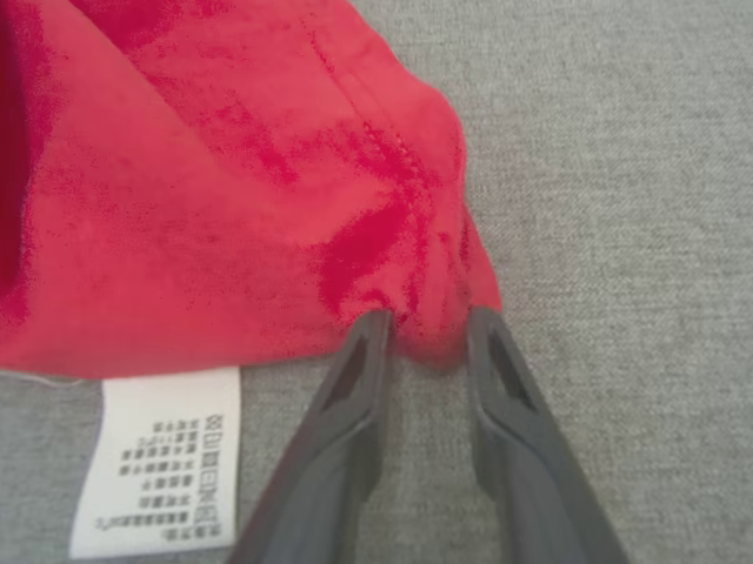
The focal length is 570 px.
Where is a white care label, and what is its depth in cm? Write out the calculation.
Location: (158, 503)
Opposite edges: (154, 376), (154, 552)
Size in pixels = 552 − 376 = 176 px
Physical size ≈ 3.2 cm
Depth = focal length × physical size ÷ size in pixels = 570 × 3.2 ÷ 176 = 10.4 cm
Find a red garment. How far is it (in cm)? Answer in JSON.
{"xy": [173, 150], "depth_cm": 11.6}
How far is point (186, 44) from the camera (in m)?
0.156
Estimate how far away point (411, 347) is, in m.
0.109
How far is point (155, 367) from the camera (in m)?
0.110
